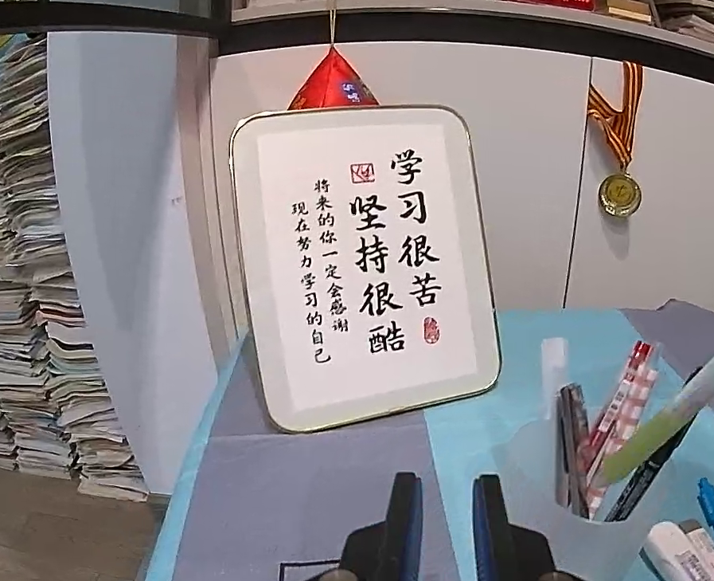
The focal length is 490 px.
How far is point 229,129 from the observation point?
25.80 inches

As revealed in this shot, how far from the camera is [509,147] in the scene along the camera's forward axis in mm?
630

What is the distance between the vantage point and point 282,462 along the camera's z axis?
32.6cm

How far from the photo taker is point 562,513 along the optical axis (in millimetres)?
158

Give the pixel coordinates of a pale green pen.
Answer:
(682, 404)

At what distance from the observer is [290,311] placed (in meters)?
0.357

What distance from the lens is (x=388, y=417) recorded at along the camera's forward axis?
368 mm

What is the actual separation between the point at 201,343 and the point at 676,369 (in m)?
0.638

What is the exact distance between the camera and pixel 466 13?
58.6cm

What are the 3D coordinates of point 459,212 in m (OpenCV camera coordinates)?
(0.081, -0.065, 0.388)

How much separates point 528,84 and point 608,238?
263 millimetres

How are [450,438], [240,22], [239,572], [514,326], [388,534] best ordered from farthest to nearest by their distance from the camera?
1. [240,22]
2. [514,326]
3. [450,438]
4. [239,572]
5. [388,534]

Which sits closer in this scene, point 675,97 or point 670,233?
point 675,97

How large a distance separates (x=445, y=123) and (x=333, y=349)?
20.6cm

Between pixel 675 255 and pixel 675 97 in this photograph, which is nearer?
pixel 675 97

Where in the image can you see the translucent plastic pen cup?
(555, 484)

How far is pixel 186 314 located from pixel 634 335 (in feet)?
1.981

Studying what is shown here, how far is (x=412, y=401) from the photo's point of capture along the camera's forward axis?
1.215 feet

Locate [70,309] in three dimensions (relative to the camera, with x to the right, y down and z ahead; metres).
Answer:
(-0.561, 0.014, 0.833)
